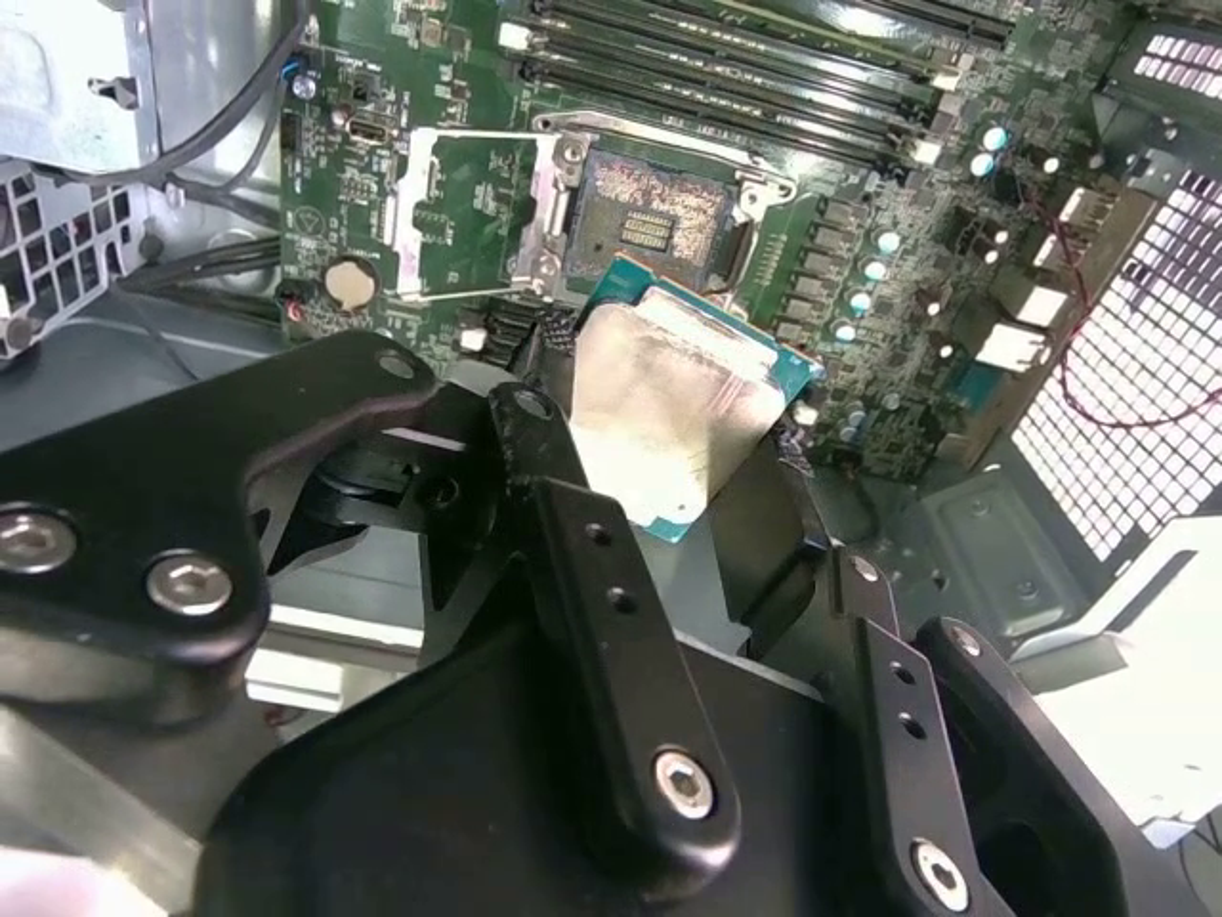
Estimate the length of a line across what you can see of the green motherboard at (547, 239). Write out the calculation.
Real size ~ 29.5 cm
Endpoints: (283, 239), (1024, 239)
Apparent size = 1024 - 283 = 741 px
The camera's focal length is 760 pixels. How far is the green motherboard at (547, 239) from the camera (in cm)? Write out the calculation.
Depth = focal length * real size / apparent size = 760 * 29.5 / 741 = 30.3 cm
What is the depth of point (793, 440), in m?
0.151
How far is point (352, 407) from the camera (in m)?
0.091
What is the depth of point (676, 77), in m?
0.266
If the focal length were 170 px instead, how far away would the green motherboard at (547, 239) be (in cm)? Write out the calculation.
Depth = focal length * real size / apparent size = 170 * 29.5 / 741 = 6.8 cm
